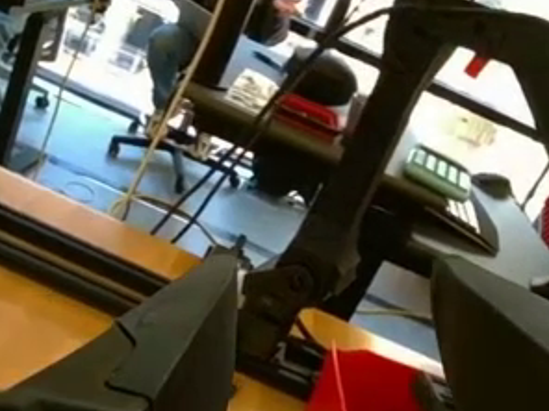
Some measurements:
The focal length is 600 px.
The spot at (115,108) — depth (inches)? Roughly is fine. about 125 in
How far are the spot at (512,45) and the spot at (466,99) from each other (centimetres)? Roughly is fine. about 270 cm
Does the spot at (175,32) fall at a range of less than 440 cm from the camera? yes
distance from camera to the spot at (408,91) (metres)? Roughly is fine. about 0.51 m
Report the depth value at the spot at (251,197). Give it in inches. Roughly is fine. about 116 in
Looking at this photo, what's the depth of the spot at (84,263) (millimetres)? about 649 mm
